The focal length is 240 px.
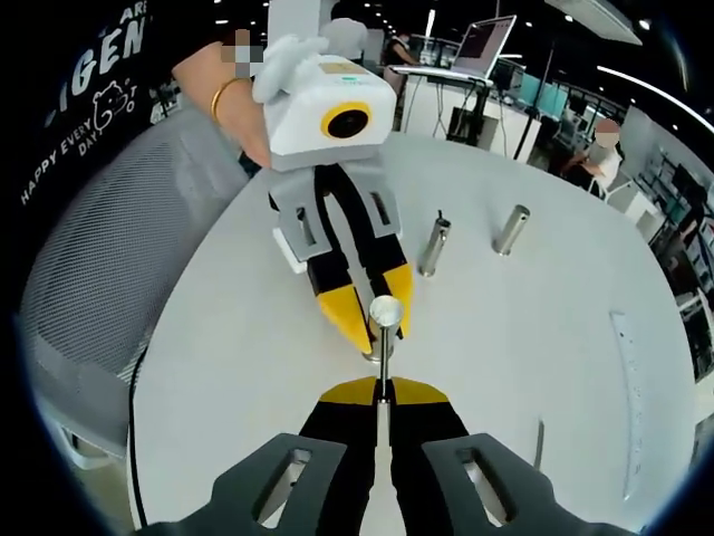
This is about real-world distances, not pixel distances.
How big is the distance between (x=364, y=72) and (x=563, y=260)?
350 mm

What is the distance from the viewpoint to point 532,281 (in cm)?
23.6

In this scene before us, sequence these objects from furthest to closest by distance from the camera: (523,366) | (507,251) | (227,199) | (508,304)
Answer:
(227,199), (507,251), (508,304), (523,366)

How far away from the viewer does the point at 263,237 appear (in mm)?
249

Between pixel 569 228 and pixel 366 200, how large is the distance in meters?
0.413

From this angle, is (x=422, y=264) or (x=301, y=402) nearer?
(x=301, y=402)

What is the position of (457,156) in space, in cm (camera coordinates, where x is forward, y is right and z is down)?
(42.7, 17.9, -24.1)

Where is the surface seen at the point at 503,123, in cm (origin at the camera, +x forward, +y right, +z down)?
(145.3, 110.1, -124.6)

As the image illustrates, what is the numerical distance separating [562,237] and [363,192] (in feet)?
1.184

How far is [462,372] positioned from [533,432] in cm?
9.7

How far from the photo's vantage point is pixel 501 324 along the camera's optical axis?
0.658 feet

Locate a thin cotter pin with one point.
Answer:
(383,363)

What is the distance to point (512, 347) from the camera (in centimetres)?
18.5

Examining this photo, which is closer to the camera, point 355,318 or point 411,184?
point 355,318

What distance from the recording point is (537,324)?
201 mm

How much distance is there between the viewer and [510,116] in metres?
1.372

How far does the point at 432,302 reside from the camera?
21.2 centimetres

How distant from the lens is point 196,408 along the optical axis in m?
0.131
